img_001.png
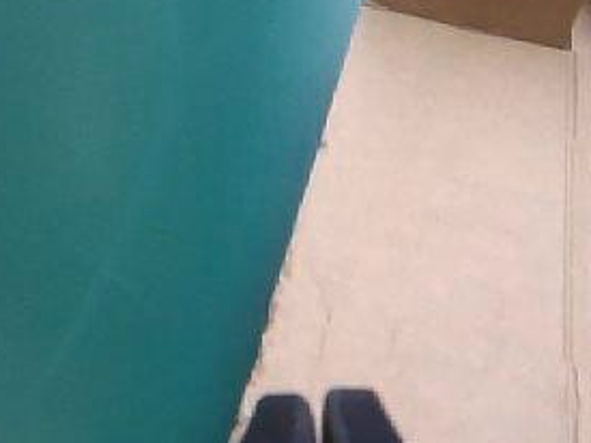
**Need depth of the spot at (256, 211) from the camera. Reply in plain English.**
Seen from the camera, the spot at (256, 211) lies at a depth of 16.2in.

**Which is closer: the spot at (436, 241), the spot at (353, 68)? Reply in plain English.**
When the spot at (436, 241) and the spot at (353, 68) are compared by distance to the camera, the closer is the spot at (436, 241).

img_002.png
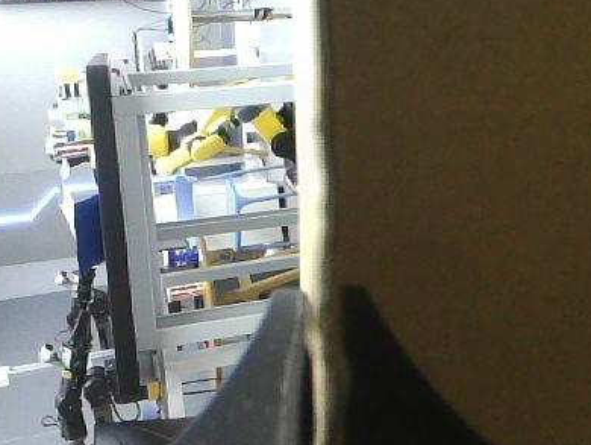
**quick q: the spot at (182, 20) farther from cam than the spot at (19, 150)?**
No.

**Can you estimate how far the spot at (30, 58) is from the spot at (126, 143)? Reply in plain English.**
The vector from the spot at (126, 143) to the spot at (30, 58) has a length of 166.6in.

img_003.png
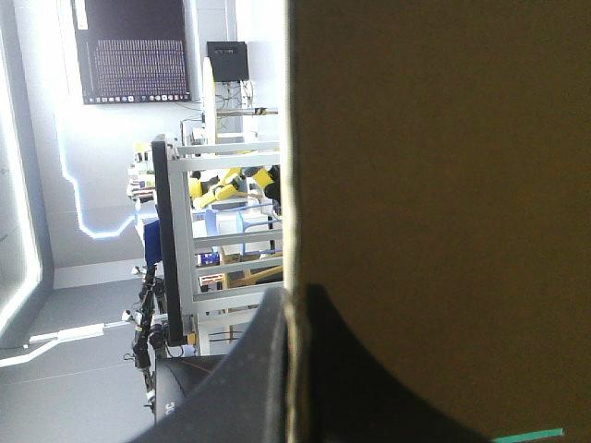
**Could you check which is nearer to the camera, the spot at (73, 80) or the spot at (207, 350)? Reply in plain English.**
Between the spot at (207, 350) and the spot at (73, 80), the nearer to the camera turns out to be the spot at (207, 350).

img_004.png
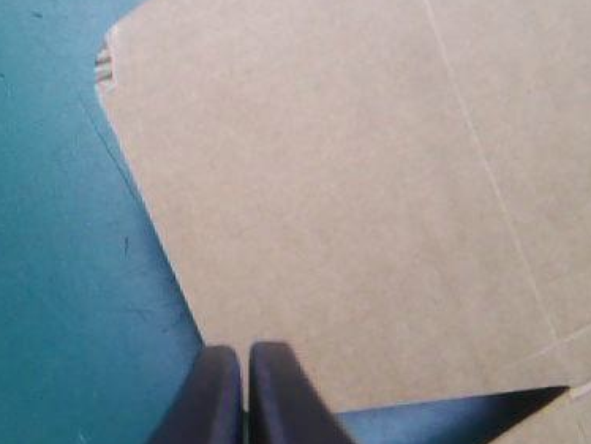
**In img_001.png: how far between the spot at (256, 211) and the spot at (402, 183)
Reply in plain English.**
Going straight from the spot at (256, 211) to the spot at (402, 183) covers 2.3in.

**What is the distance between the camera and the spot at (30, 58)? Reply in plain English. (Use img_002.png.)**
The depth of the spot at (30, 58) is 226.3in.

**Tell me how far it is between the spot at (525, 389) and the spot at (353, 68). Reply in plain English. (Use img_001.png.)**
The distance separating the spot at (525, 389) and the spot at (353, 68) is roughly 6.9in.

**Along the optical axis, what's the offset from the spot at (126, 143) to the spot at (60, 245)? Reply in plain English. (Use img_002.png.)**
The camera's distance to the spot at (60, 245) is greater than its distance to the spot at (126, 143) by 166.6in.

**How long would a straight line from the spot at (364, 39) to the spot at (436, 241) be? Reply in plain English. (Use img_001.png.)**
From the spot at (364, 39) to the spot at (436, 241) it is 4.8in.

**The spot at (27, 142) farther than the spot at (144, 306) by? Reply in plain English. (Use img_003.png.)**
The offset in depth of the spot at (27, 142) relative to the spot at (144, 306) is 113.9in.

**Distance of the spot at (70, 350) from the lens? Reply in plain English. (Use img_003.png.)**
The spot at (70, 350) sits 192.4in from the camera.

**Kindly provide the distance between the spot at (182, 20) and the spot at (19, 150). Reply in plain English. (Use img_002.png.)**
The actual distance between the spot at (182, 20) and the spot at (19, 150) is close to 99.2in.

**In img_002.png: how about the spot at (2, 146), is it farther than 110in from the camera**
Yes.

